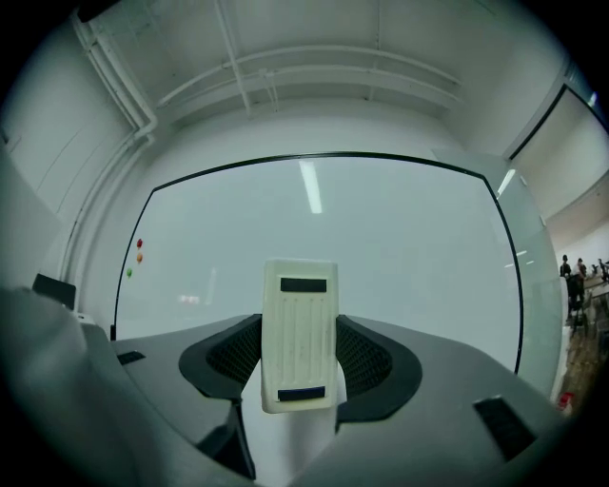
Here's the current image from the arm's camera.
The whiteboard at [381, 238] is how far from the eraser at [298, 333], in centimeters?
about 19.3 cm
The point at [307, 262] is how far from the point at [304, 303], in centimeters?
about 3.0 cm
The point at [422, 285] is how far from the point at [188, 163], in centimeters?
about 160.1 cm
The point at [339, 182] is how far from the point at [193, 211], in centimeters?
about 35.5 cm
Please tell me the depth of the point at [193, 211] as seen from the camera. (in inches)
about 12.2 in
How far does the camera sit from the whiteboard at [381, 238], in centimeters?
about 21.6 cm
